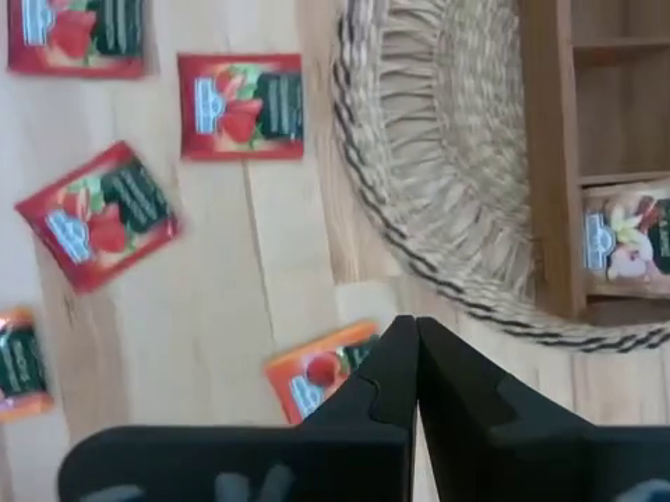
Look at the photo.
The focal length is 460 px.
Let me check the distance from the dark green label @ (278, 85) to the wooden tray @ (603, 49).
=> ~19.5 centimeters.
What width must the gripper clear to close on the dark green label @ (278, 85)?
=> ~2.4 centimeters.
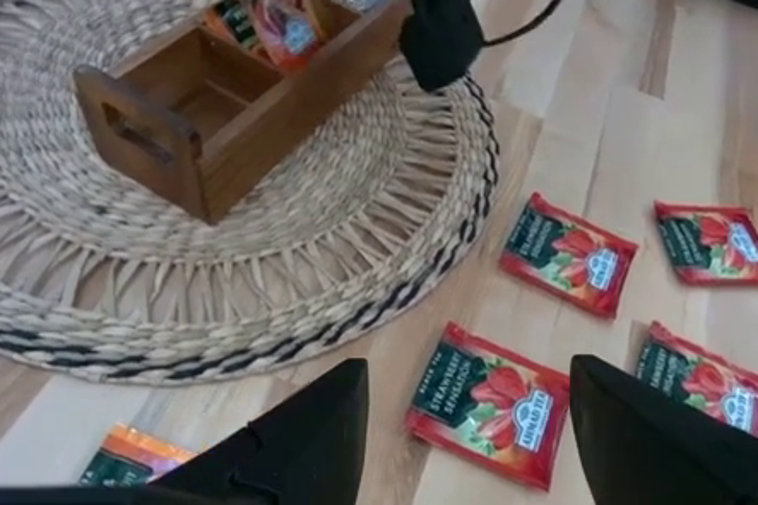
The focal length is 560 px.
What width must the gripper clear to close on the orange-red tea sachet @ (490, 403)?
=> ~7.5 centimeters.
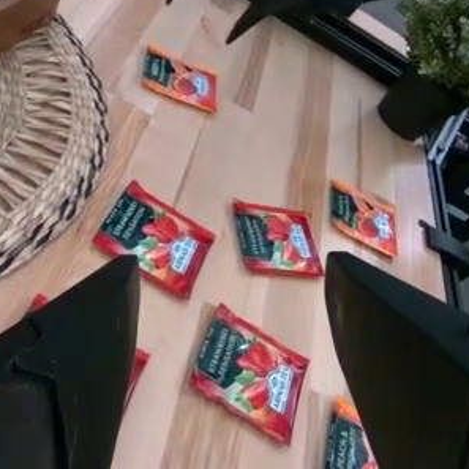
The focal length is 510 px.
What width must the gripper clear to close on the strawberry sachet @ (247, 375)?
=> ~7.6 centimeters.
